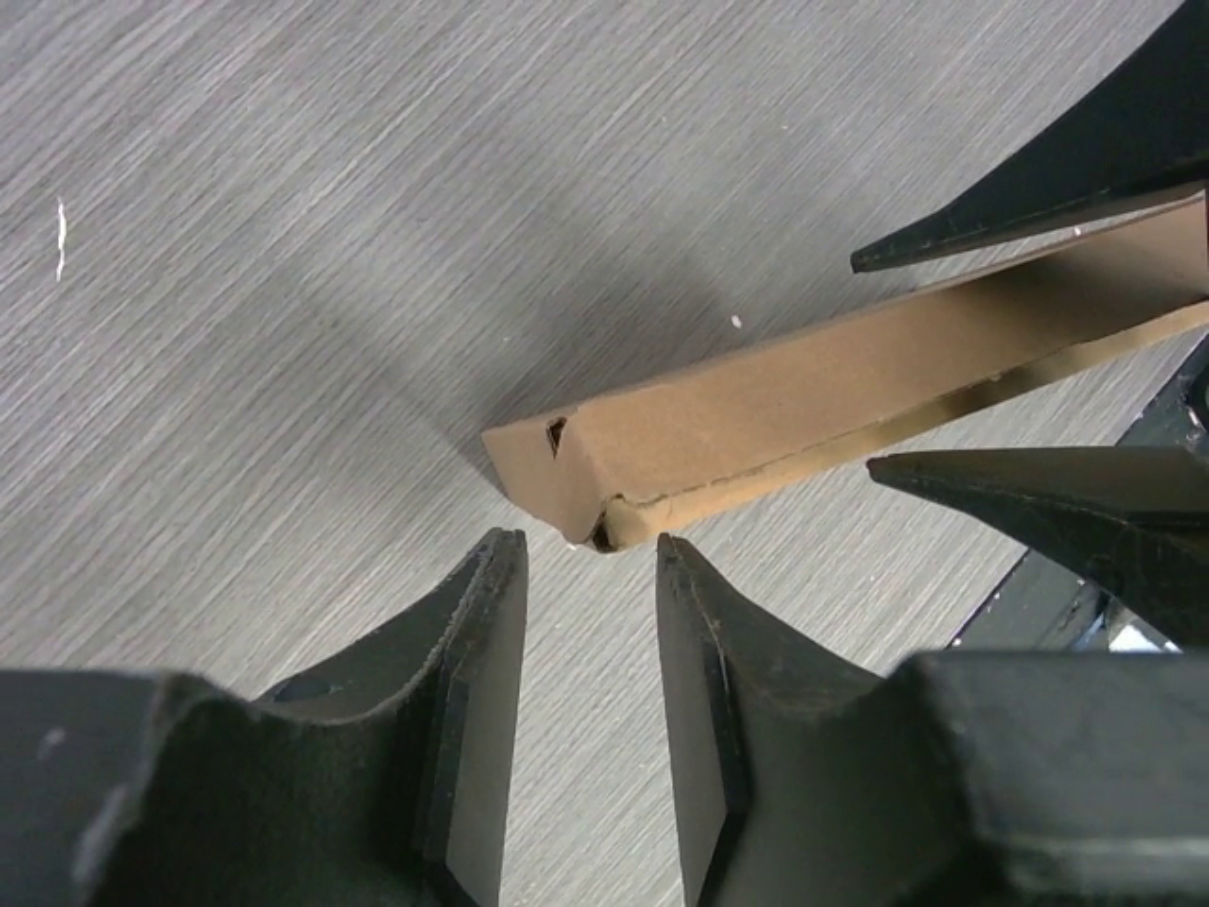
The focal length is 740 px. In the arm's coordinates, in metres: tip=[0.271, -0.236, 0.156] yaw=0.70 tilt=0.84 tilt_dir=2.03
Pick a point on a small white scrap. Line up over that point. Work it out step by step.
Small white scrap: pixel (63, 235)
Going straight down, the gripper lands at: (585, 545)
Error right in the picture: about -0.138 m
Error up in the picture: about 0.083 m
Picture right, in the arm's axes = (cos(yaw), sin(yaw)) = (cos(0.70), sin(0.70)) = (0.765, 0.644)
Picture up, in the arm's axes = (-sin(yaw), cos(yaw)) = (-0.644, 0.765)
Move = error right * picture right + error up * picture up = -0.138 * (0.765, 0.644) + 0.083 * (-0.644, 0.765) = (-0.159, -0.025) m
Target = tip + move = (0.271, -0.236) + (-0.159, -0.025) = (0.112, -0.261) m
Length of the move = sqrt((-0.159)^2 + (-0.025)^2) = 0.161 m
Lined up already (within 0.02 m)? 0.161 >= 0.02, so no
